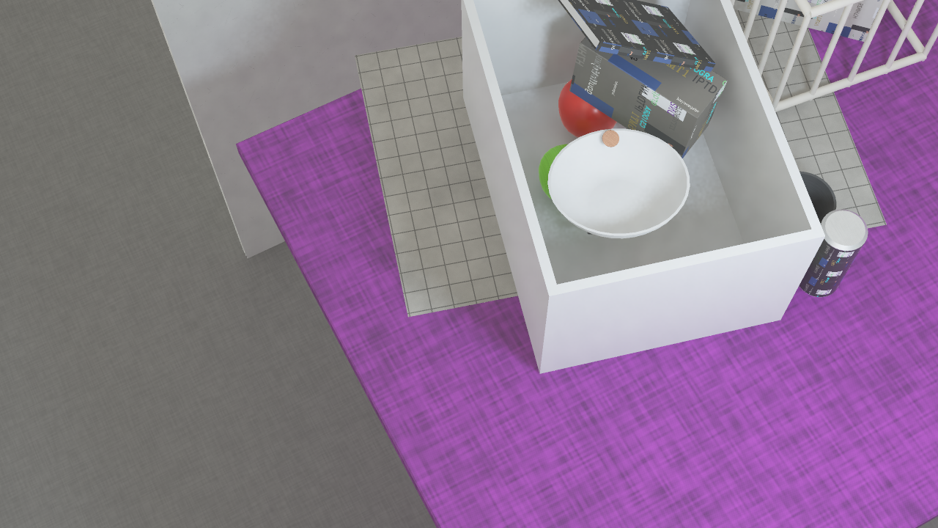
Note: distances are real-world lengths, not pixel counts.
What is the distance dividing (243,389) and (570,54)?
1013 millimetres

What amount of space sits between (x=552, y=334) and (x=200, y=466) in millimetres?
1067

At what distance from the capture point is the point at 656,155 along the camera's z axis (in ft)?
4.84

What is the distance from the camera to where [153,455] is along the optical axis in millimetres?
2271

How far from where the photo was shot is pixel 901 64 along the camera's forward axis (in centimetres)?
168.2

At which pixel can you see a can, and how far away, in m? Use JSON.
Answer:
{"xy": [835, 252], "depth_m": 1.440}

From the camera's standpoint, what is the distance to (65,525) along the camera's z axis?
2217 millimetres

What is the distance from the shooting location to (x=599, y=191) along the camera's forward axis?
58.09 inches

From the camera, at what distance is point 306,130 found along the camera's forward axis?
5.438 ft

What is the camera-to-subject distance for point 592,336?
4.723 feet

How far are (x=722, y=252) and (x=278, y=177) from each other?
598mm

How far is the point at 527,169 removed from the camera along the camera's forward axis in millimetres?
1625

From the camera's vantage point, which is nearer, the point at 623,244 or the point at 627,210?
the point at 627,210

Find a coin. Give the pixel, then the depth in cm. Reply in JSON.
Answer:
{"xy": [610, 138], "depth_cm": 147.9}

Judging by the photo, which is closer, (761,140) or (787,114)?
(761,140)

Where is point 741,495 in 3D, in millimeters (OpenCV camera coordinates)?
(309, 262, 1441)

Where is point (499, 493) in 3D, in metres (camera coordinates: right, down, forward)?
(0.034, 0.260, 1.443)

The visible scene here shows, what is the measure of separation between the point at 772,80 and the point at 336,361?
101.7 cm

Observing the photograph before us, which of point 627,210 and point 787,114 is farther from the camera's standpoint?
point 787,114
